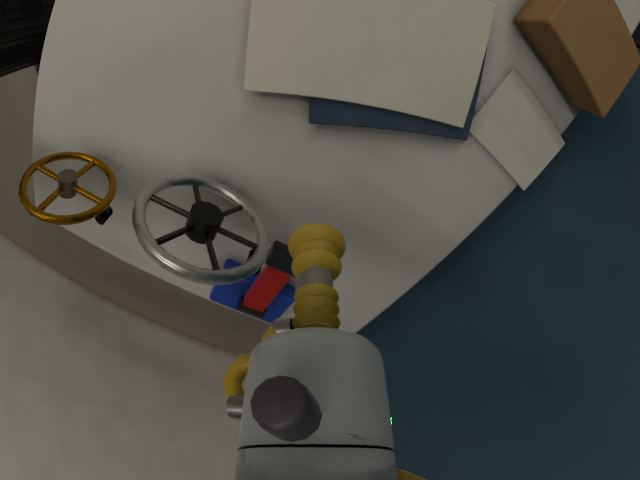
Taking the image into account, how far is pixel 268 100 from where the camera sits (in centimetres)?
41.8

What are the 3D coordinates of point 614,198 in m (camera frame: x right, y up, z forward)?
(0.543, 0.077, 0.330)

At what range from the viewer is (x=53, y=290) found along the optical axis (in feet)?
5.37

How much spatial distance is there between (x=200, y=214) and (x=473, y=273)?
1.914 feet

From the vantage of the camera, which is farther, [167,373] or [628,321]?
[167,373]

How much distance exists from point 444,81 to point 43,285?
2836mm

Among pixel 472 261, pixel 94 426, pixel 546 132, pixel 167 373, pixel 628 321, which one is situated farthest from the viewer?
pixel 167 373

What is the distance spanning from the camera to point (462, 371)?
512 millimetres

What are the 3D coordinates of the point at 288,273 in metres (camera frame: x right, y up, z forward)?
(-0.057, -0.061, 0.519)

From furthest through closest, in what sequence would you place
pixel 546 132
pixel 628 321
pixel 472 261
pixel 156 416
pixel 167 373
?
pixel 167 373, pixel 156 416, pixel 472 261, pixel 546 132, pixel 628 321

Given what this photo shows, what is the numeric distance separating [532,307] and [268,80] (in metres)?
0.60

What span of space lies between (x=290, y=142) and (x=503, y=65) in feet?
1.31

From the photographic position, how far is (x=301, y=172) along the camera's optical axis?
0.50 meters

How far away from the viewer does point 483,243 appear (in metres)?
0.61

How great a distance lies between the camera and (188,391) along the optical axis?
187.2 centimetres

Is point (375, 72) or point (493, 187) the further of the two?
point (493, 187)

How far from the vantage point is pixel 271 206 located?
54.4 centimetres

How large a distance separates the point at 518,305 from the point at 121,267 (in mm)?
2164

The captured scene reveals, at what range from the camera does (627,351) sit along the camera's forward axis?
0.23 metres

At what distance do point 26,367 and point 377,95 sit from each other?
2555 mm

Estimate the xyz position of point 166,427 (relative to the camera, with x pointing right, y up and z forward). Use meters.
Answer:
(-1.106, -1.351, 1.568)

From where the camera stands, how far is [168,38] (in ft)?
1.11
